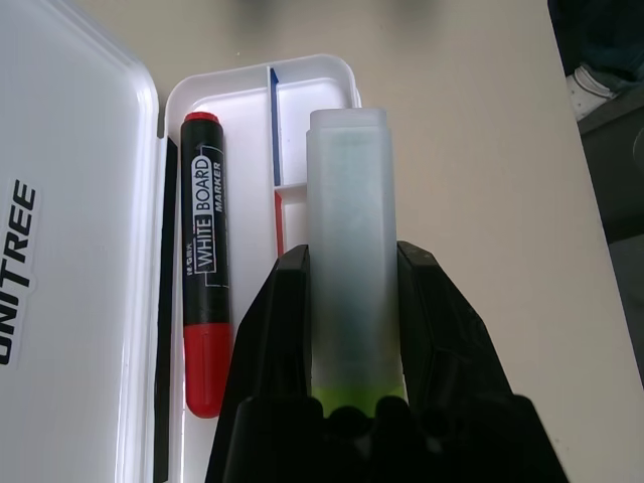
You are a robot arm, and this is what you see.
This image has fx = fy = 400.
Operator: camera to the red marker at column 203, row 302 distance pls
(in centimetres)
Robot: 14.7 centimetres
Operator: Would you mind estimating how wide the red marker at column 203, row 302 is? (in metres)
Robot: 0.017 metres
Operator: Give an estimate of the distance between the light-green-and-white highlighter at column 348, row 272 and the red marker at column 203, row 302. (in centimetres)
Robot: 6.8 centimetres
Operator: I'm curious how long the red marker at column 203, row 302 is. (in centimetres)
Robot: 12.3 centimetres
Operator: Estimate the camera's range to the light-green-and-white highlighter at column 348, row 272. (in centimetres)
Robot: 10.4 centimetres
